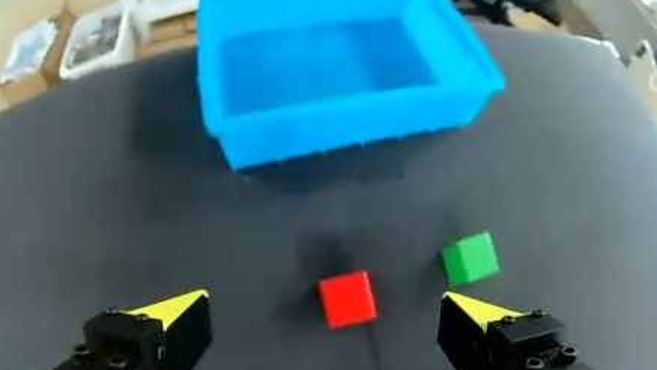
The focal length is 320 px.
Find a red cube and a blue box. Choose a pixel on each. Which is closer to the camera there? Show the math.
Red cube: pixel (349, 297), depth ≈ 18.8 cm
Blue box: pixel (342, 121), depth ≈ 21.7 cm
Compare the depths: 18.8 < 21.7
Closer: red cube
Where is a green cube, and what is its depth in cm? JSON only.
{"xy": [469, 257], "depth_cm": 20.5}
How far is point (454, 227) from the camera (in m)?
0.243
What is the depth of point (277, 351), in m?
0.195
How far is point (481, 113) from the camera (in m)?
0.295
